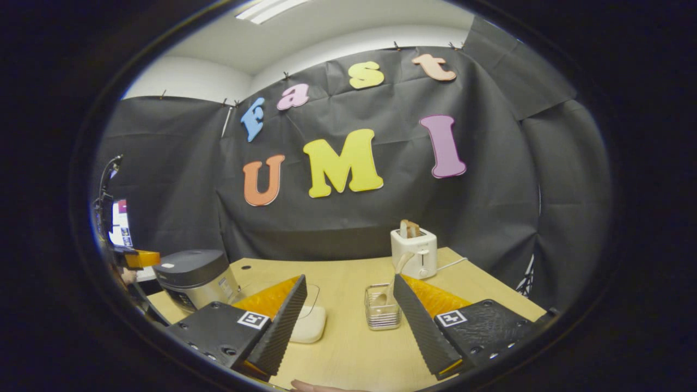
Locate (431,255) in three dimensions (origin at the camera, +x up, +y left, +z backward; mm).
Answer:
(-150, -267, -501)

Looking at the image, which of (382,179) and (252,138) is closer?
(382,179)

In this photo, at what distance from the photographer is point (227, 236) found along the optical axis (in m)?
1.050

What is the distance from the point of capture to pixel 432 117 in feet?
2.084

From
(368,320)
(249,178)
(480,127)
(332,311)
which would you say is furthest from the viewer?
(249,178)

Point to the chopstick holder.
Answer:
(382, 307)

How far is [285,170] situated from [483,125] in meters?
1.052

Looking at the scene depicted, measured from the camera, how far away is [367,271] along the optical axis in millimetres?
682

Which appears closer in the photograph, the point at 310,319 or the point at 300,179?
the point at 310,319

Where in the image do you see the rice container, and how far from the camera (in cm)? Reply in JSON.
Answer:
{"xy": [307, 326], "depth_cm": 31.5}

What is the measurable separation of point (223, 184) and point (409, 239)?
119.8cm

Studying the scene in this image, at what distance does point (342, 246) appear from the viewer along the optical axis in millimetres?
836

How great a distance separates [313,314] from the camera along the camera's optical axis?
1.225 ft

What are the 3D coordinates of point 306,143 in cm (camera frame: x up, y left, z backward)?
(41.0, 20.3, -86.1)

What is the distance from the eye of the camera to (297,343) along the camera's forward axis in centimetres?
26.9

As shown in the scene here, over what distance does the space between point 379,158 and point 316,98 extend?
1.940 ft

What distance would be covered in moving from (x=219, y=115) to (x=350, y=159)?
1.249m

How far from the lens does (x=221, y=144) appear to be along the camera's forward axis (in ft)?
3.437

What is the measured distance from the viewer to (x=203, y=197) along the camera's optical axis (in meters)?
0.946
